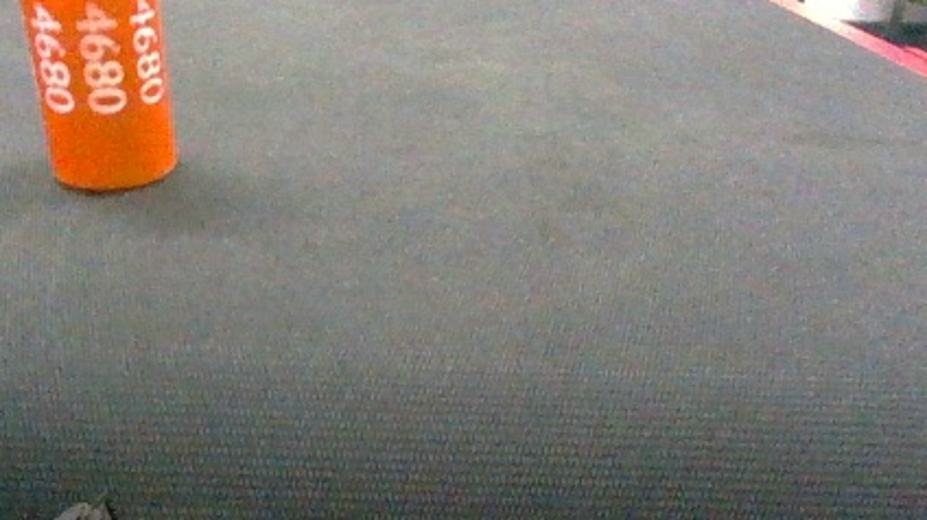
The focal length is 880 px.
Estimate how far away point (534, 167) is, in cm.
35.2
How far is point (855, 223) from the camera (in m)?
0.310
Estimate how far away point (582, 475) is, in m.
0.226
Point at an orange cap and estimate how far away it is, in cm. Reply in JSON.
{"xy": [95, 57], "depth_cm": 29.2}
